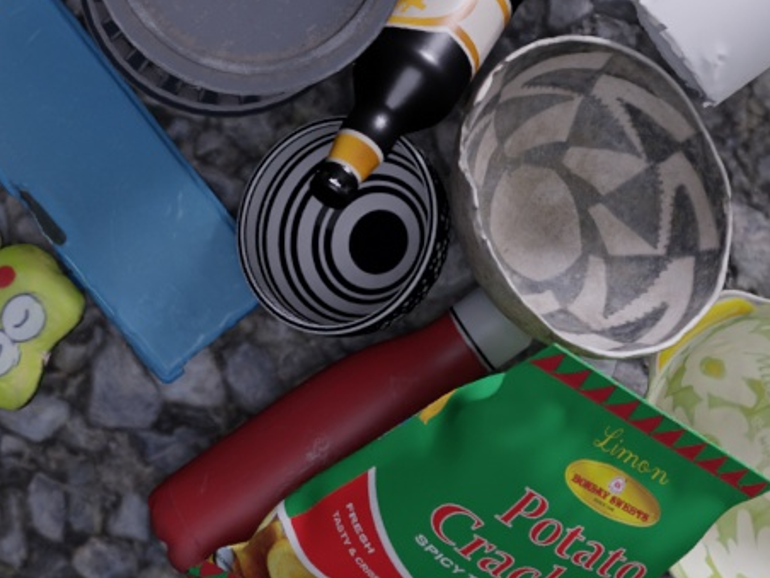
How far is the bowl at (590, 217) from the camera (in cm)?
86.5
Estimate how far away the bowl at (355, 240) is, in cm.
87.3
